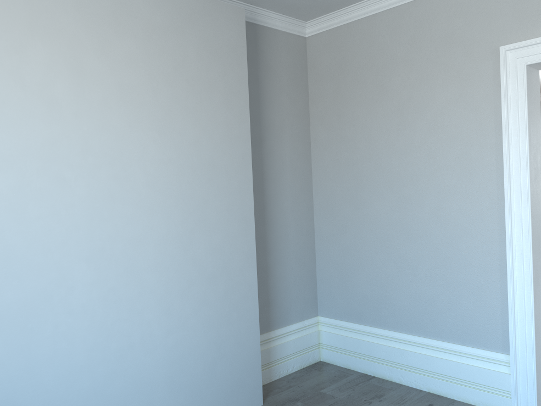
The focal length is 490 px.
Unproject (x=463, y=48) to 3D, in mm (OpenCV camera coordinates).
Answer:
(1212, -971, 3071)

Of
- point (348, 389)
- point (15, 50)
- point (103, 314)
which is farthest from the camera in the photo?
point (348, 389)

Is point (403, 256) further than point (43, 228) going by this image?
Yes

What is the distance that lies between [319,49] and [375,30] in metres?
0.52

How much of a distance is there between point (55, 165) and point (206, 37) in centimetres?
121

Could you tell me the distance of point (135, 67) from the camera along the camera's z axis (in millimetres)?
2607

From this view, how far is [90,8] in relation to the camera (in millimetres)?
2433

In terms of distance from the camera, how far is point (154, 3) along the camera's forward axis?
8.83ft

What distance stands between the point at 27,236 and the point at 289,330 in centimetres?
217

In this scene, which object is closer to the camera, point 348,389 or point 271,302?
point 348,389

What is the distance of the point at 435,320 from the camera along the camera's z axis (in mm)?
3305

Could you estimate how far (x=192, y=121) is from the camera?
286 centimetres

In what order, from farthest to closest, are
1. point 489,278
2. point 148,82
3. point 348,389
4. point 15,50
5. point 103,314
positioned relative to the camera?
point 348,389 > point 489,278 > point 148,82 > point 103,314 > point 15,50

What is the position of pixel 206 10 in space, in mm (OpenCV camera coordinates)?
(-389, -1166, 2937)

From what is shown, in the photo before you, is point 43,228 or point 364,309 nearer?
point 43,228

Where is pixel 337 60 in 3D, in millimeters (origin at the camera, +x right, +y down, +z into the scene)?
(519, -1103, 3775)

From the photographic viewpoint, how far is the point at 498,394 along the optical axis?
2.99m

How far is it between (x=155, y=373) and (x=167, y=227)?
0.80 m

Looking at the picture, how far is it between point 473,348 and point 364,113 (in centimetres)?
177

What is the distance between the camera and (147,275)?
264 centimetres

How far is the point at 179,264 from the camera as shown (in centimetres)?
279

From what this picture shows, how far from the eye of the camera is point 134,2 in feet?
8.54

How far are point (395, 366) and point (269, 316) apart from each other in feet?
3.19
